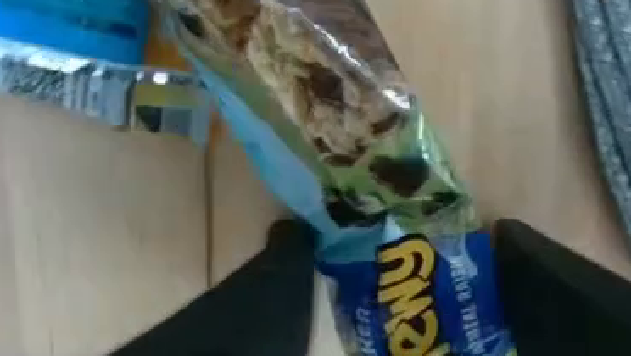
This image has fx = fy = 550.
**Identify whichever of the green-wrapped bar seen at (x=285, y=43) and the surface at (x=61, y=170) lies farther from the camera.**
the surface at (x=61, y=170)

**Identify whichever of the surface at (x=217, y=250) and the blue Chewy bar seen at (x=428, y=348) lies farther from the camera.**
the surface at (x=217, y=250)

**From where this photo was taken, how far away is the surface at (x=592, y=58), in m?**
~0.095 m

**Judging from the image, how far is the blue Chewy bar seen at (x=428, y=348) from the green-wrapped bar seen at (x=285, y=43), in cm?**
~5.4 cm

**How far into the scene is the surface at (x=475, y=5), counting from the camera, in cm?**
~9.6 cm

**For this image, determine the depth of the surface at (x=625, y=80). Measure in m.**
~0.095 m

